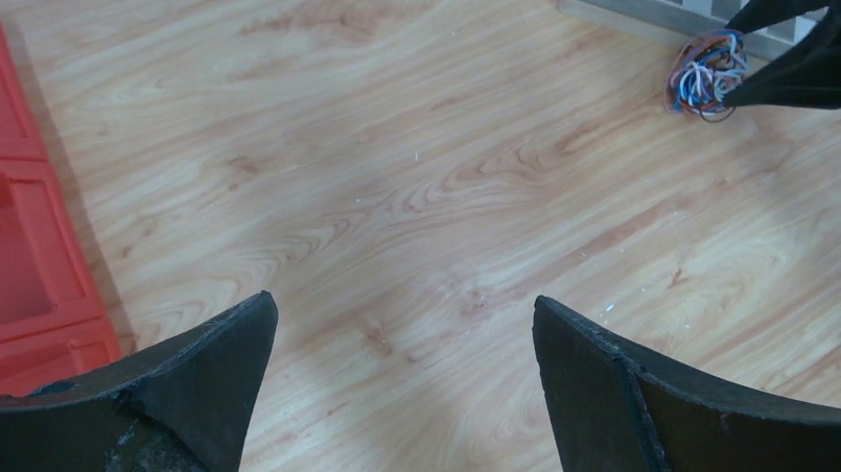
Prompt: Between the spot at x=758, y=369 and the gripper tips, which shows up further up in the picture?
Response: the gripper tips

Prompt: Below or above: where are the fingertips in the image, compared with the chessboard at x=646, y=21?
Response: below

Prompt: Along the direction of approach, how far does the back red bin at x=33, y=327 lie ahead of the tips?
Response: 5.8 cm

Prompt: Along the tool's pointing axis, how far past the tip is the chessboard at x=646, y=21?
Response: 35.9 cm

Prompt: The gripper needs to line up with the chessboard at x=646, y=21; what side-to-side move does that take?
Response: 22.9 cm to the right

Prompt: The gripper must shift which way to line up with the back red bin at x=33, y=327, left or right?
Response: left

